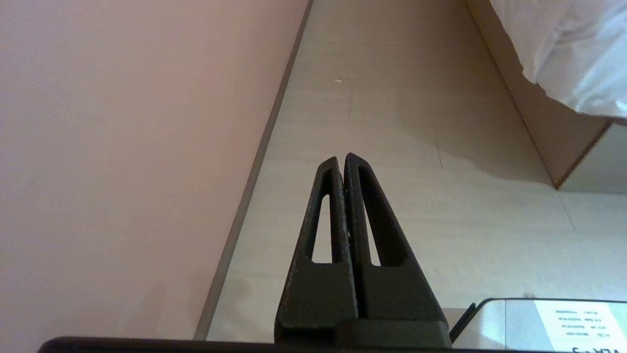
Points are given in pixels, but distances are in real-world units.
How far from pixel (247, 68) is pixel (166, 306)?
roughly 62 cm
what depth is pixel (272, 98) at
Approximately 114 cm.
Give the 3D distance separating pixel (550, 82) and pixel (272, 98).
About 81 cm, straight-line.
